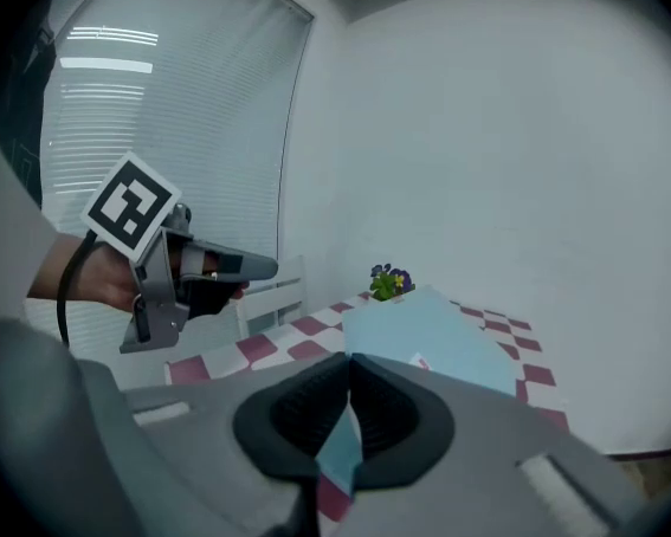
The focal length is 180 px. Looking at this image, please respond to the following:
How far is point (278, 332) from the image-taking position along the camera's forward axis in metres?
0.390

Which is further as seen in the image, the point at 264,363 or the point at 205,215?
the point at 205,215

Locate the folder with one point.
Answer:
[432, 336]

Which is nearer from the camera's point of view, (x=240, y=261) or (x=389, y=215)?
(x=240, y=261)

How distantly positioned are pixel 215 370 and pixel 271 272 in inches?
8.63

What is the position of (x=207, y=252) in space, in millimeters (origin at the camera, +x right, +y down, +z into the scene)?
(-119, -15, 149)

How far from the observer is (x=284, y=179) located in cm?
76.9

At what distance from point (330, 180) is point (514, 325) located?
1.047 meters

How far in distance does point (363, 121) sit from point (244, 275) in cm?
98.7

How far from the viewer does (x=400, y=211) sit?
71.6cm

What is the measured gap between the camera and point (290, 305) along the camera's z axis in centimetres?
92.6

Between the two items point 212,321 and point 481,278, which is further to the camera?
point 212,321

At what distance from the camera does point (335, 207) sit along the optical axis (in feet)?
3.114

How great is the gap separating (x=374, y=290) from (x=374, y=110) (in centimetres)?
89.4

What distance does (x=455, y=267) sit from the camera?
596 millimetres

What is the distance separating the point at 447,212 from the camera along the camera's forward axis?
23.13 inches

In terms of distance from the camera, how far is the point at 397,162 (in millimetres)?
689

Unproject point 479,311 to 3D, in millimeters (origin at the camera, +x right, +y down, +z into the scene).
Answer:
(503, 153, 505)
